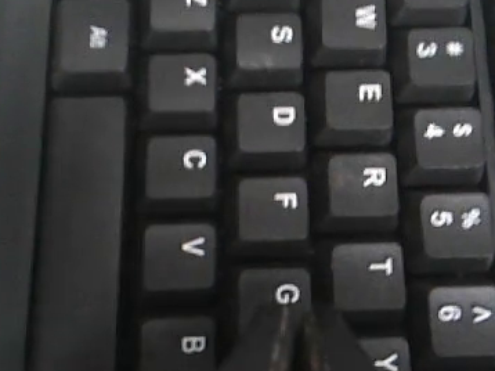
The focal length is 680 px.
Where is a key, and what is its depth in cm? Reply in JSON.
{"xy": [90, 53], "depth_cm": 15.0}
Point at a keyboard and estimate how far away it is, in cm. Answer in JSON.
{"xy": [248, 100], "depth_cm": 14.8}
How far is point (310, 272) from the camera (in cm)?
13.9
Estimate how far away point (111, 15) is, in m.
0.153
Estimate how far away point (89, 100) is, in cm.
14.8
